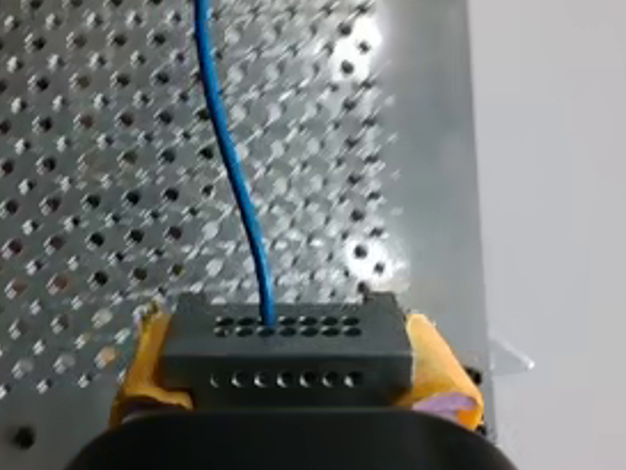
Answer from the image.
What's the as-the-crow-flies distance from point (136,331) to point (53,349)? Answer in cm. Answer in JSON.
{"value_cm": 4.2}

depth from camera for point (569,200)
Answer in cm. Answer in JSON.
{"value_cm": 41.7}

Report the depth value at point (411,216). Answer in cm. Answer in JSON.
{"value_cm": 38.6}

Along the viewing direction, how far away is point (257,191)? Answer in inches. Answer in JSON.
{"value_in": 14.4}

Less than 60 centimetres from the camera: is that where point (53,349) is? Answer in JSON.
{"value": true}

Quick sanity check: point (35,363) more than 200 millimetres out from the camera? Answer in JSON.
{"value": true}

